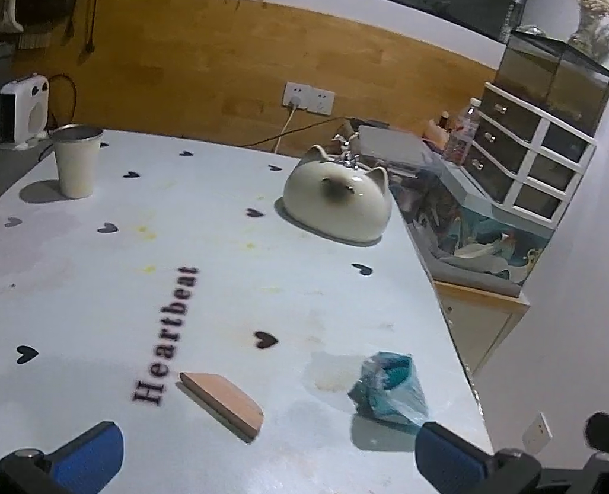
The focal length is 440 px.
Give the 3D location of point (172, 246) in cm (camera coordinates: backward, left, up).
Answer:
(-59.1, 18.0, 0.3)

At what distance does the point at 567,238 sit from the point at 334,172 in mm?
814

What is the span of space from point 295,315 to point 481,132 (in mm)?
982

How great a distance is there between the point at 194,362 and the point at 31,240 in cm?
31.7

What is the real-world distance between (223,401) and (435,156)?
3.836ft

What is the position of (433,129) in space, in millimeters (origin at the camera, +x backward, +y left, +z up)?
(-1490, -454, 427)

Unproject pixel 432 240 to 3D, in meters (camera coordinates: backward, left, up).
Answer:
(-1.262, -0.374, 0.028)

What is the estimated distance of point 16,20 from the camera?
1190 millimetres

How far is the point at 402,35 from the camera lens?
141.1 cm

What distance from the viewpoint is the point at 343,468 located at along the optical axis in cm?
35.7

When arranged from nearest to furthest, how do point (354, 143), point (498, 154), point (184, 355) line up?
point (184, 355)
point (498, 154)
point (354, 143)

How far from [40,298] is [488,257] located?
1.131 metres

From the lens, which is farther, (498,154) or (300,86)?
(300,86)

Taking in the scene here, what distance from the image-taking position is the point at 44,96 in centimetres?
133.0

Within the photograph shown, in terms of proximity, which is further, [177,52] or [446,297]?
[177,52]

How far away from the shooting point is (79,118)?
147.8 centimetres

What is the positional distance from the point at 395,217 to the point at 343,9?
920 mm

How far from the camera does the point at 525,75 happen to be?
3.515ft

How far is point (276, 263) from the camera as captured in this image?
612mm

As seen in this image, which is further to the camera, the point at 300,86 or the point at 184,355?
the point at 300,86

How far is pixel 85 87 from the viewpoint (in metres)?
1.424

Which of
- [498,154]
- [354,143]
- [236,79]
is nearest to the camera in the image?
[498,154]

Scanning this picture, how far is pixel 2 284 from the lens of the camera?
0.444m
